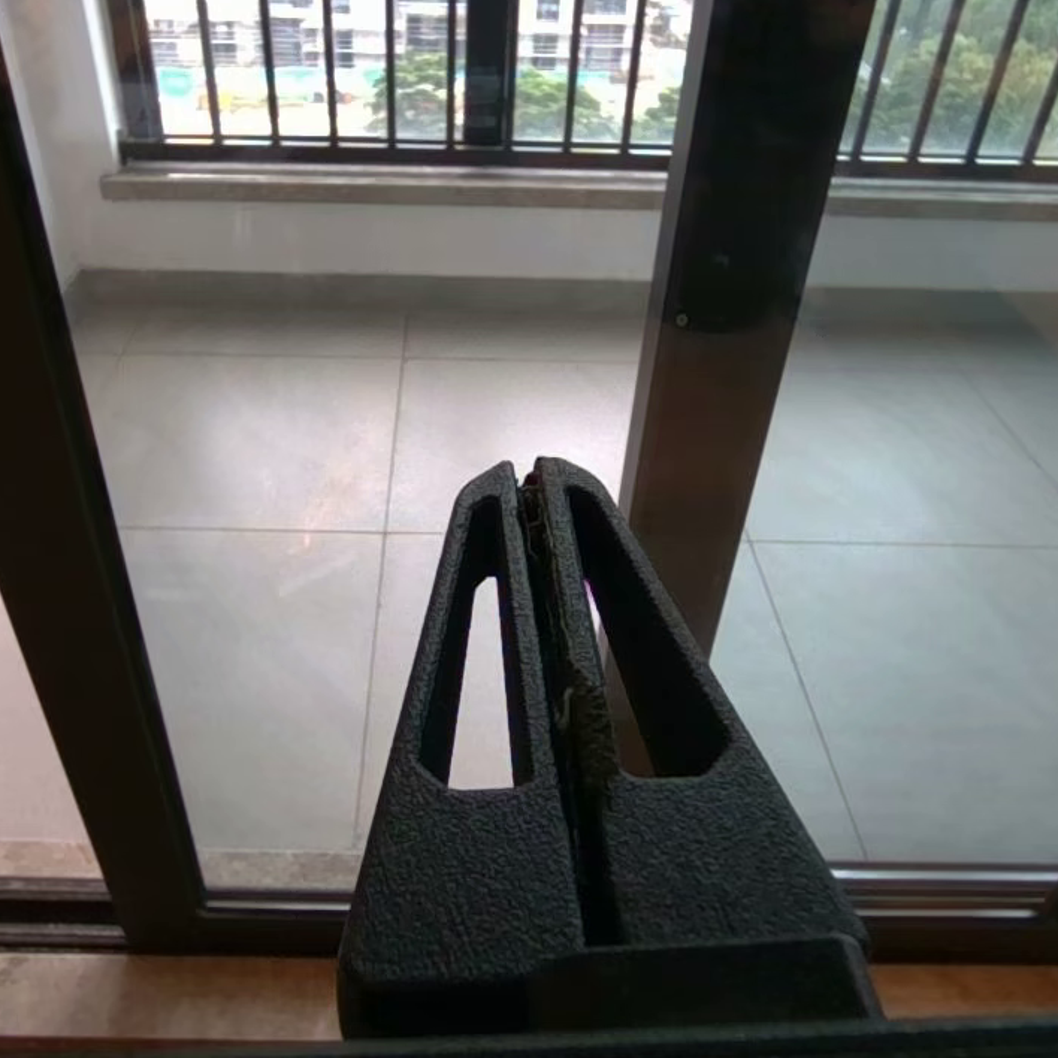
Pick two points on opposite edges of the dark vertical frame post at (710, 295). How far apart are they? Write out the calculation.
Physical size: about 9.1 cm
Endpoints: (655, 282), (797, 317)
Size in the image = sqrt((797 - 655)^2 + (317 - 282)^2) = 146 px
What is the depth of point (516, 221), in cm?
54.5
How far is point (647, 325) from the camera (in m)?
0.591
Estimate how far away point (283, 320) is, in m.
0.582
